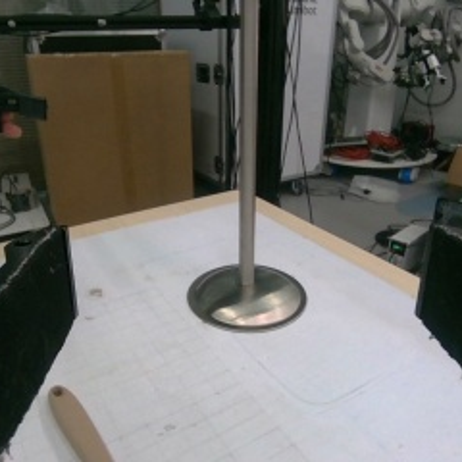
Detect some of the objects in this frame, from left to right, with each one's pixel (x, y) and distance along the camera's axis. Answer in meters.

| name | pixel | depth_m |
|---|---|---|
| wooden handle | [74, 420] | 0.349 |
| cardboard box | [116, 137] | 1.983 |
| metal pole stand | [243, 297] | 0.514 |

